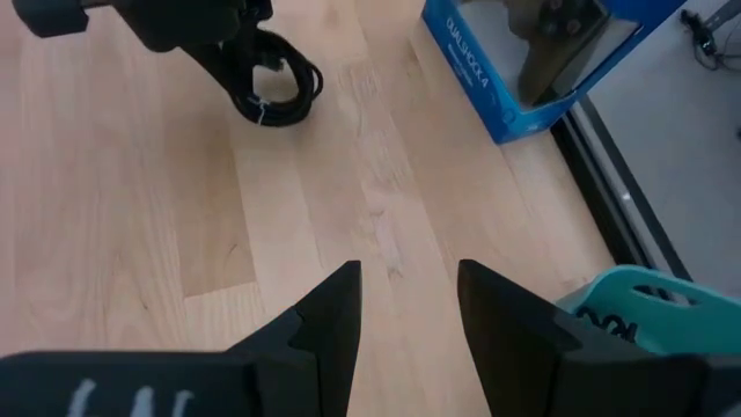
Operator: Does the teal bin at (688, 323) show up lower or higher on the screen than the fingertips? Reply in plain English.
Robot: In the image, the teal bin at (688, 323) appears lower than the fingertips.
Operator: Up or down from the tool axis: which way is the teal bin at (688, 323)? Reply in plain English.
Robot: For pointing at the teal bin at (688, 323), the required vertical shift in gripper coordinates is down.
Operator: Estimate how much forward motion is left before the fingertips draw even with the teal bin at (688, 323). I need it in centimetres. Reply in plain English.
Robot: Moving straight along its axis, the tool tip reaches the level of the teal bin at (688, 323) after 12.5 cm.
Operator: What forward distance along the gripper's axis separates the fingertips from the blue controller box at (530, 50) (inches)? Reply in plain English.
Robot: Moving straight along its axis, the tool tip reaches the level of the blue controller box at (530, 50) after 8.7 in.
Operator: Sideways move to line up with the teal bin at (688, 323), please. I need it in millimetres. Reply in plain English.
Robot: Compared with the fingertips, the teal bin at (688, 323) sits off to the side by 216 mm to the right.
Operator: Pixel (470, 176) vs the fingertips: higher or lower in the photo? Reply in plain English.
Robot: Pixel (470, 176) is higher in the photo.
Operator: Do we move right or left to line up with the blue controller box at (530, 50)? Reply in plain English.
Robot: Measured against the claw, the blue controller box at (530, 50) lies right.
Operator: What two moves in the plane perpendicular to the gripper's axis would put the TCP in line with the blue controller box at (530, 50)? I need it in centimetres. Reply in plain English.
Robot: Aligning the claw with the blue controller box at (530, 50) in the gripper's frame takes 11.4 cm to the right and 7.1 cm up.
